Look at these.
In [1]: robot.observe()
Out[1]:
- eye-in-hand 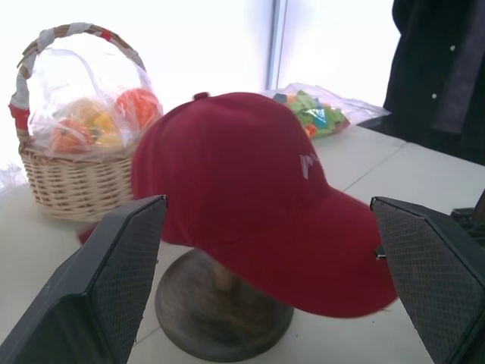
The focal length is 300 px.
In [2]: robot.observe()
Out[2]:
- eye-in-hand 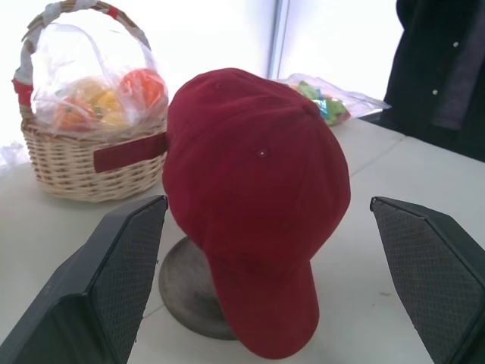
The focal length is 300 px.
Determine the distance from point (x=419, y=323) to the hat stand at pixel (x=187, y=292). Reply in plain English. The distance from point (x=419, y=323) to the hat stand at pixel (x=187, y=292) is 250 mm.
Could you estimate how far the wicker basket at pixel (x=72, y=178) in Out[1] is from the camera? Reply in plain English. The z-distance from the camera to the wicker basket at pixel (x=72, y=178) in Out[1] is 376 mm.
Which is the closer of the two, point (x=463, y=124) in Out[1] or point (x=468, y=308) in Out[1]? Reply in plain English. Looking at point (x=463, y=124) in Out[1] and point (x=468, y=308) in Out[1], the camera sits closer to point (x=468, y=308) in Out[1].
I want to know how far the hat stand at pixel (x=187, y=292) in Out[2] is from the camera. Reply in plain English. The hat stand at pixel (x=187, y=292) in Out[2] sits 294 mm from the camera.
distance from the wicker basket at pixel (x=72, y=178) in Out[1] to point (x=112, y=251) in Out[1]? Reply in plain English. The Euclidean distance from the wicker basket at pixel (x=72, y=178) in Out[1] to point (x=112, y=251) in Out[1] measures 366 mm.
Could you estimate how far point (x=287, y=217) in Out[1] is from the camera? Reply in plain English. In camera coordinates, point (x=287, y=217) in Out[1] has a depth of 202 mm.
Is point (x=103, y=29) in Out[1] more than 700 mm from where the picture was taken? Nope.
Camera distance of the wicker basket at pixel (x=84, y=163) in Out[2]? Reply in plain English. The scene depth at the wicker basket at pixel (x=84, y=163) in Out[2] is 379 mm.
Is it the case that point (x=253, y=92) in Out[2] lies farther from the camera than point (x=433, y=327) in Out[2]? Yep.
